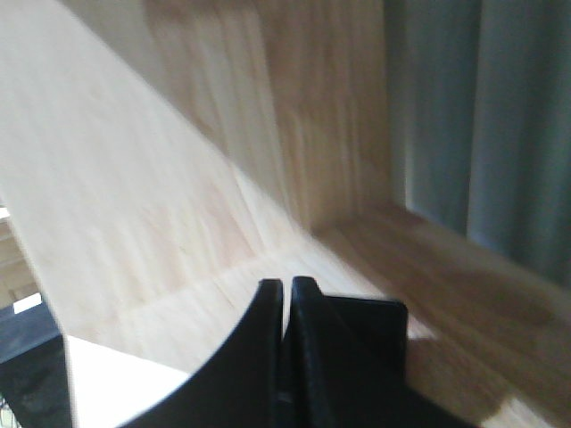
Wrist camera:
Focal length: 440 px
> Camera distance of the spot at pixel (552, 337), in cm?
28.4
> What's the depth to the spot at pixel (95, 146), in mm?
273
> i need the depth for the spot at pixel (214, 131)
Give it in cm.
30.7
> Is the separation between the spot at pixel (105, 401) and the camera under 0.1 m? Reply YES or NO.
NO
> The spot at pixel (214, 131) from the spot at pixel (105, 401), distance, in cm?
18.3
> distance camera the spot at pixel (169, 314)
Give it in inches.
12.9
